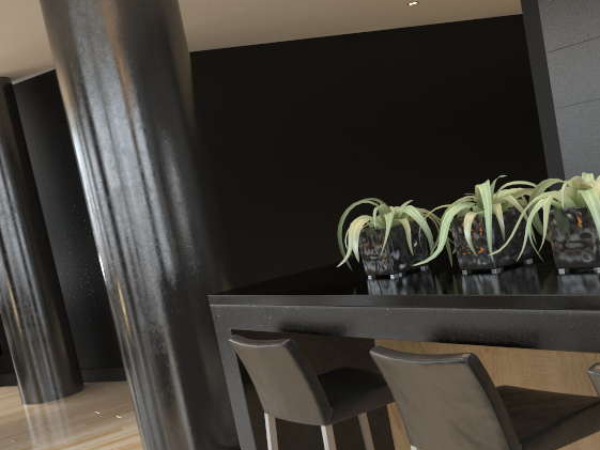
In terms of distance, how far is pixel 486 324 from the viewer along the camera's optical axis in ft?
6.95

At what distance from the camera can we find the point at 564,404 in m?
2.27

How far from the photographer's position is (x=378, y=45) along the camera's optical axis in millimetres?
9775

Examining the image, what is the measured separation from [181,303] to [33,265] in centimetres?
403

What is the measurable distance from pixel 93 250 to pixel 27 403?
4.72ft

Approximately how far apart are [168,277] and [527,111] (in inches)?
290

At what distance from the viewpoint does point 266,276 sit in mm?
8942

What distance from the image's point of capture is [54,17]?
4269 millimetres

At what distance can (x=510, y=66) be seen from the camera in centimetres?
1069

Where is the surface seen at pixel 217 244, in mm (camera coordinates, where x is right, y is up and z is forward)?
(-396, -95, 4556)

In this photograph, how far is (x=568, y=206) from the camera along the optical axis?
2.22m

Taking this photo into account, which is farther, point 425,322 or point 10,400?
point 10,400

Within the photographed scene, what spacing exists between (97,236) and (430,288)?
7.69ft

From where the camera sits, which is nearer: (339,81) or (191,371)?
(191,371)

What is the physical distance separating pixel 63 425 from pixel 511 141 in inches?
239

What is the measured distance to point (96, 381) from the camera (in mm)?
8452

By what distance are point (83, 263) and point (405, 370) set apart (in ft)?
21.3

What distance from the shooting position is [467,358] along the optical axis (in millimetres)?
2026

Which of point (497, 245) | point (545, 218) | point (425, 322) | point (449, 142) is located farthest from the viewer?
point (449, 142)

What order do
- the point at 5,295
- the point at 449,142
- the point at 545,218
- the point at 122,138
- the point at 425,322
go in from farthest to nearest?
the point at 449,142, the point at 5,295, the point at 122,138, the point at 425,322, the point at 545,218

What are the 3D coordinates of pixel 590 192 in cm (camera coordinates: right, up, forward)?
(63, 7, 207)

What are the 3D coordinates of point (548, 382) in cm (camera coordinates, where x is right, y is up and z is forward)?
(74, -47, 280)
